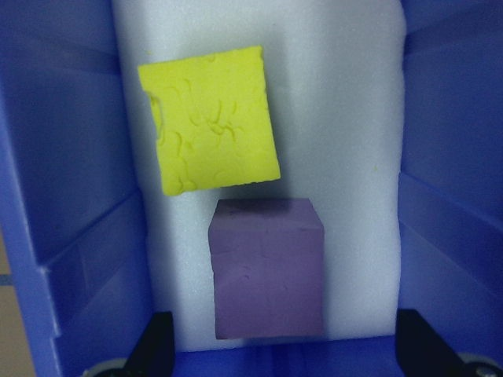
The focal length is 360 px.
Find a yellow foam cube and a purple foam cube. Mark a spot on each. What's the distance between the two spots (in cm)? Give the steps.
Yellow foam cube: at (207, 118), depth ≈ 17.4 cm
Purple foam cube: at (267, 276), depth ≈ 18.9 cm
Gap across the image ≈ 8.4 cm
Depth gap = 18.9 - 17.4 = 1.5 cm
Total distance = √(gap across the image² + depth gap²) = √(8.4² + 1.5²) = 8.5 cm
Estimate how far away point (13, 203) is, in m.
0.134
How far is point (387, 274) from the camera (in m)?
0.252
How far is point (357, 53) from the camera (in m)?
0.218
